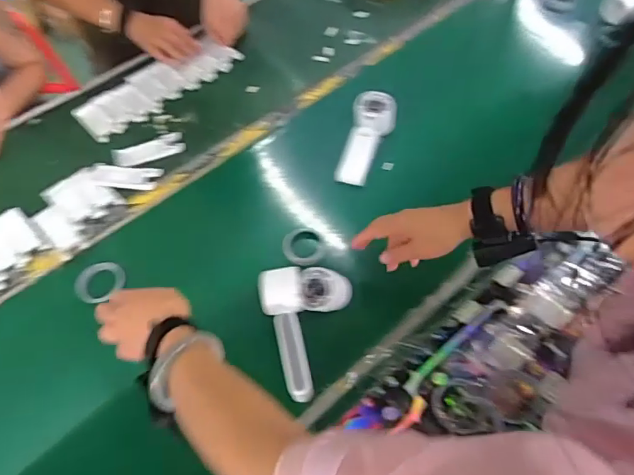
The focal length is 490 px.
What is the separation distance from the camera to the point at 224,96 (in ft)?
2.93

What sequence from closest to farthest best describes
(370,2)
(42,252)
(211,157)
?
1. (42,252)
2. (211,157)
3. (370,2)

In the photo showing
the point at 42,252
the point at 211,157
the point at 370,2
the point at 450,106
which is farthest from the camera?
the point at 370,2

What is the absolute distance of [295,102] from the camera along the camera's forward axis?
884mm

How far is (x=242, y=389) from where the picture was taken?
395 mm

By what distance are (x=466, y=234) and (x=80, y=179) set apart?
1.953 feet

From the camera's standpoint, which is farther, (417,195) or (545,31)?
(545,31)

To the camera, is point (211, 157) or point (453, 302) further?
point (211, 157)

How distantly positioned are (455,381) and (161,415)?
12.97 inches

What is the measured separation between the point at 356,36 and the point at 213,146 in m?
0.39

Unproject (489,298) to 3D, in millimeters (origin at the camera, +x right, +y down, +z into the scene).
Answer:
(222, 78, 635)

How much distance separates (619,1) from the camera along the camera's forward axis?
909mm

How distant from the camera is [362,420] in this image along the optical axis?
1.803ft

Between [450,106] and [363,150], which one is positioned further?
[450,106]

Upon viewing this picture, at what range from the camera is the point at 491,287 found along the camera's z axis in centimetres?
64.3

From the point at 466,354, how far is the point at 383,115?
0.40m

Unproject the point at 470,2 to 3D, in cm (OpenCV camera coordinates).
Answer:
(31.6, -48.2, 101.2)

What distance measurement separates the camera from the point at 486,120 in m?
0.89

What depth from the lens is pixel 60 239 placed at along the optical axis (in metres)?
0.73

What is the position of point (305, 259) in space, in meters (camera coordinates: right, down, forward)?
(-0.016, 0.031, 0.696)

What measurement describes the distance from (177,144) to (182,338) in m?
0.46

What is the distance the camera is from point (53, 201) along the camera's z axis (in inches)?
30.11

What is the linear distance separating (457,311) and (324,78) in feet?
1.65
